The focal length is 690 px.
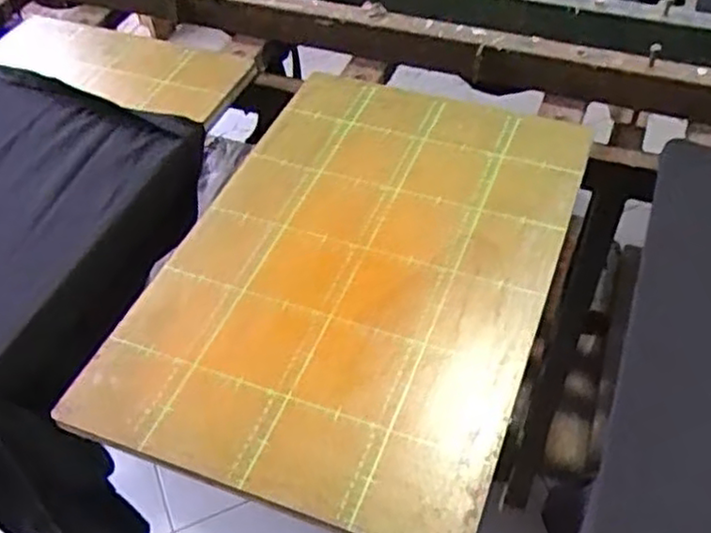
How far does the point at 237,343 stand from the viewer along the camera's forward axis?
27.28 inches

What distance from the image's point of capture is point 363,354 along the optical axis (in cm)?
66.0

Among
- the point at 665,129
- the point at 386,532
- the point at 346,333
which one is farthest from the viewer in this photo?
the point at 665,129

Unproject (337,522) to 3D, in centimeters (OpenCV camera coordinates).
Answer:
(-1.5, 21.2, 55.8)

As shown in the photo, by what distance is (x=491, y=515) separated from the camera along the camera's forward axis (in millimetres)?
1447

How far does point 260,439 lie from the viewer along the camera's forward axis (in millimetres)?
608

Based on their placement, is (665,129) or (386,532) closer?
(386,532)

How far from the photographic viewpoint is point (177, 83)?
3.119 ft

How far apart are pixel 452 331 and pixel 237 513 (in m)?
0.956

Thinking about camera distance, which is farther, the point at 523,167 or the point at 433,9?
the point at 433,9

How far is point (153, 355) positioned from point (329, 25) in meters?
0.558

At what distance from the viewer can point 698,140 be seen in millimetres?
874

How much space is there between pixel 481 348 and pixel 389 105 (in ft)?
1.244

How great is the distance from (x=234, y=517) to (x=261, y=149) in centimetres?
90.5

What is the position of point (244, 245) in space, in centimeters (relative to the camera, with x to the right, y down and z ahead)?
(-12.3, -2.3, 77.0)

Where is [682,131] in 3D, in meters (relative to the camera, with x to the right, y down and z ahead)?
(0.425, -0.175, 0.898)

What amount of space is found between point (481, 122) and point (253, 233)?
324mm

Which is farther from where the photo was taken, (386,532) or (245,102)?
(245,102)

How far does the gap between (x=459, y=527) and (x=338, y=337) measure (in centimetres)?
21.7

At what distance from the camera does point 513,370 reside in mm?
646

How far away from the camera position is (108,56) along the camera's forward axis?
100.1 centimetres

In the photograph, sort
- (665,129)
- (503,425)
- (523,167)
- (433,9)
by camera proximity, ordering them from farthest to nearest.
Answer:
(433,9) → (665,129) → (523,167) → (503,425)

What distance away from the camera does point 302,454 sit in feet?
1.960
